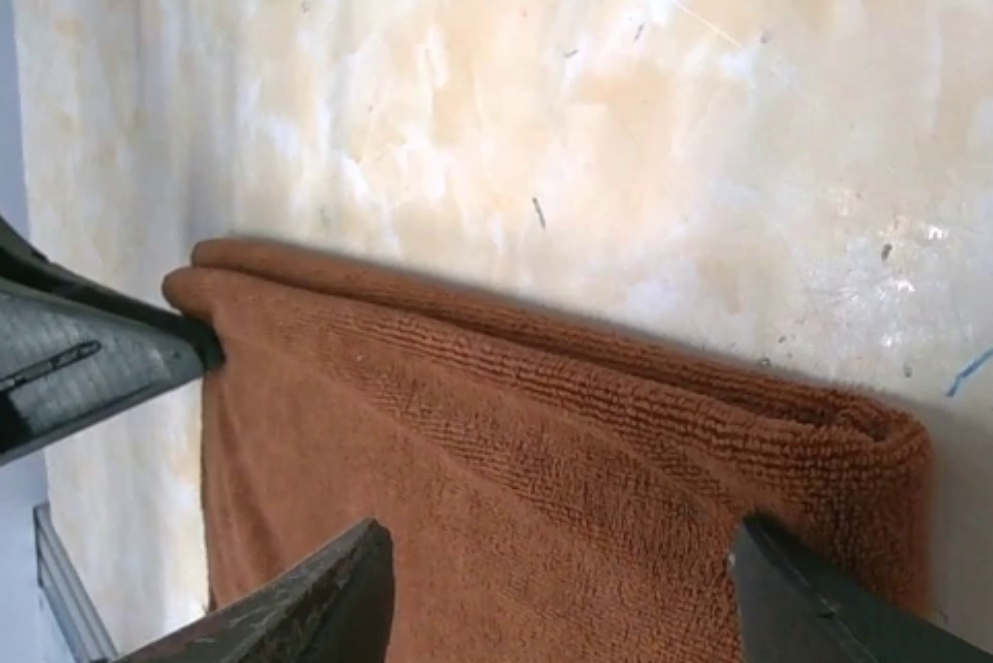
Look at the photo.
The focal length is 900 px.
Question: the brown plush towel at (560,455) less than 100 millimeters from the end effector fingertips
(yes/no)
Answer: yes

